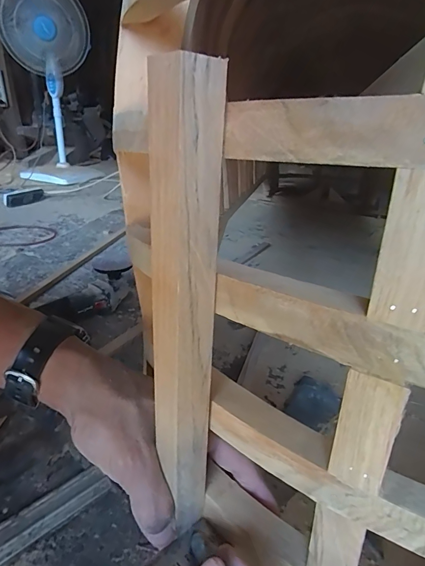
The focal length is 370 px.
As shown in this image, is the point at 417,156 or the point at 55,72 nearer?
the point at 417,156

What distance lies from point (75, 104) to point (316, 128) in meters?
2.632

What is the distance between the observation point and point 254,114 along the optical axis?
14.5cm

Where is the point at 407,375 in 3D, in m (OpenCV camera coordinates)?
(0.073, 0.035, 0.137)

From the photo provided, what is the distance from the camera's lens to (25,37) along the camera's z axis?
1813 mm

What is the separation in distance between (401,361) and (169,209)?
11.0 cm

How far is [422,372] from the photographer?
0.134m

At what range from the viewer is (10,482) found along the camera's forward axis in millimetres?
467

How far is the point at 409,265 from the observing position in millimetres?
127

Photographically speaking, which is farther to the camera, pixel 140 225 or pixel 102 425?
pixel 140 225

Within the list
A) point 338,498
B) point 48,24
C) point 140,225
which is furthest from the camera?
point 48,24

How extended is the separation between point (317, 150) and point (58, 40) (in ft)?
7.211

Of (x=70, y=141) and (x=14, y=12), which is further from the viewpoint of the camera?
(x=70, y=141)

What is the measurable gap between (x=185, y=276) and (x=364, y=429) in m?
0.100

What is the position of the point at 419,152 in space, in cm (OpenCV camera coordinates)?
(6.6, -4.2, 11.7)

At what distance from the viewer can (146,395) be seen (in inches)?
9.43

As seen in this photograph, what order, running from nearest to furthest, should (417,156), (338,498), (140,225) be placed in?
(417,156) < (338,498) < (140,225)

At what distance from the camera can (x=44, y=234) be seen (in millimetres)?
1378

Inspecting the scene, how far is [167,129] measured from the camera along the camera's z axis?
143 mm

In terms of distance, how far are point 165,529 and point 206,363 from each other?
11.3 cm

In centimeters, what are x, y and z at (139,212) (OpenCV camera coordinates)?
(-5.2, -5.0, 26.1)

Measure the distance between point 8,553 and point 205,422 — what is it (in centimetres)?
32.4

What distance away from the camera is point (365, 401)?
14.8 centimetres
